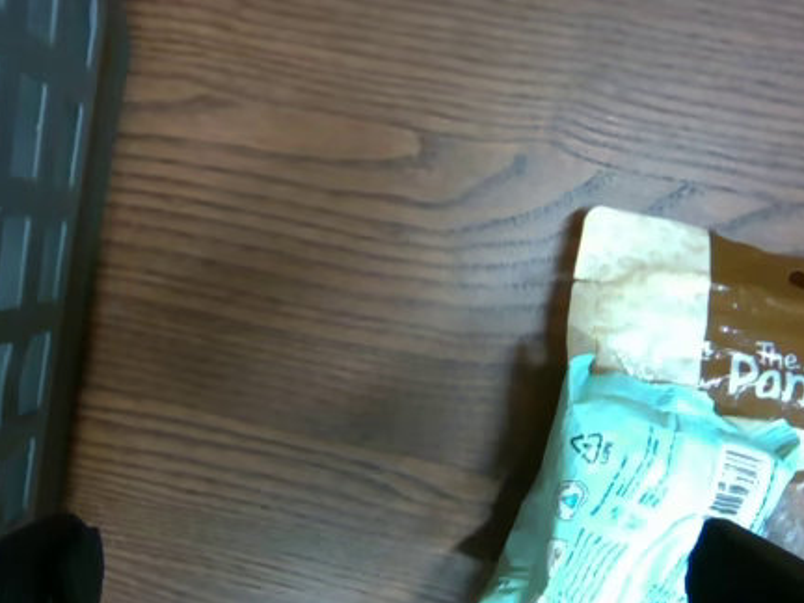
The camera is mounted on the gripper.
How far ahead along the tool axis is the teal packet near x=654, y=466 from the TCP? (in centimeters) 7.4 centimeters
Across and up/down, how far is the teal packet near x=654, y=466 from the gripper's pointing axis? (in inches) Right by 3.2 inches, down by 1.7 inches
